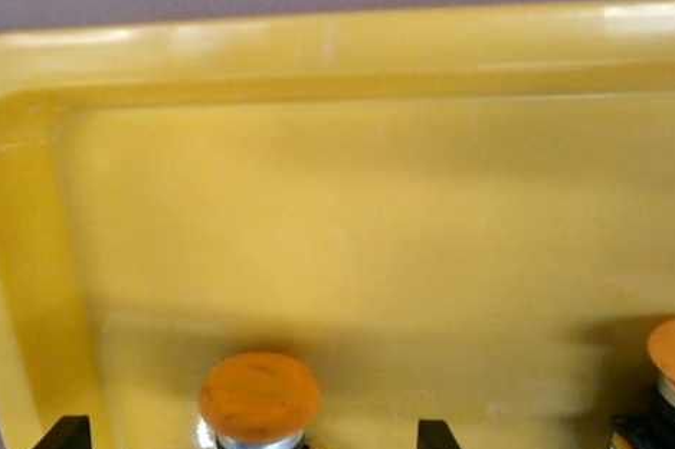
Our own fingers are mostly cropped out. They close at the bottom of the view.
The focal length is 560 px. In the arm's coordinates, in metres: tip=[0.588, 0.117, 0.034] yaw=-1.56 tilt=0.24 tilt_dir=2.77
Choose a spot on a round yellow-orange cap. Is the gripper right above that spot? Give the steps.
Round yellow-orange cap: pixel (259, 438)
Going straight down, the gripper lands at: (263, 418)
Offset right in the picture: about -0.001 m
Offset up in the picture: about -0.004 m
Picture right, in the arm's axes = (cos(yaw), sin(yaw)) = (cos(-1.56), sin(-1.56)) = (0.011, -1.000)
Picture up, in the arm's axes = (-sin(yaw), cos(yaw)) = (1.000, 0.011)
Move = offset right * picture right + offset up * picture up = -0.001 * (0.011, -1.000) + (-0.004) * (1.000, 0.011) = (-0.004, 0.001) m
Target = tip + move = (0.588, 0.117) + (-0.004, 0.001) = (0.584, 0.118) m
Length of the move = sqrt((-0.004)^2 + 0.001^2) = 0.004 m
Lined up (within 0.02 m)? 0.004 < 0.02, so yes
